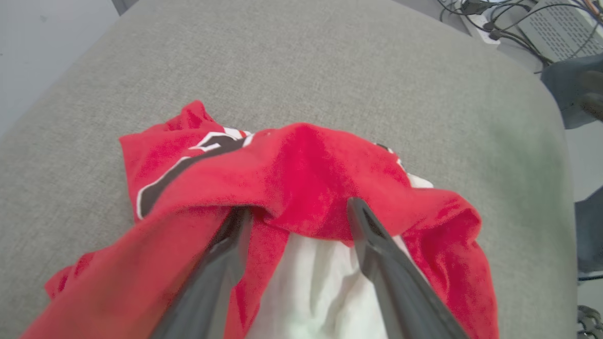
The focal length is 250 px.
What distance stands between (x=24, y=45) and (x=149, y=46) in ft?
0.492

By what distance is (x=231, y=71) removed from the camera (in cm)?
23.5

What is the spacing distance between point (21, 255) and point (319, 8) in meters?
0.351

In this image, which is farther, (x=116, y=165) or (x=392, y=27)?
(x=392, y=27)

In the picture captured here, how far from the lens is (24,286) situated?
0.147m

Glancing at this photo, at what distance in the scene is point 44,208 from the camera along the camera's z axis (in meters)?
0.169

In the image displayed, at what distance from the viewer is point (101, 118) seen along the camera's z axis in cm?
20.3

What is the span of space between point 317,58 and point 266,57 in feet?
0.171

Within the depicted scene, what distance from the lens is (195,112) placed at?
0.200 meters

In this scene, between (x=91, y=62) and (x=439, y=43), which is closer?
(x=91, y=62)

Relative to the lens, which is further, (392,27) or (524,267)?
(392,27)

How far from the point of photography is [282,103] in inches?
8.77

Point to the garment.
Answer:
(308,159)

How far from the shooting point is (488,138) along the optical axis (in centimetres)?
25.3

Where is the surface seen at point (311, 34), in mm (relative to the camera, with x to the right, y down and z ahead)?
(10, -147, 272)

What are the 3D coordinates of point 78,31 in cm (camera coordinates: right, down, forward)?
(-27.3, -17.0, 29.6)

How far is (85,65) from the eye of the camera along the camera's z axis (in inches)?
8.68

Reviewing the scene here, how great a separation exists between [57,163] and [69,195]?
0.105 ft
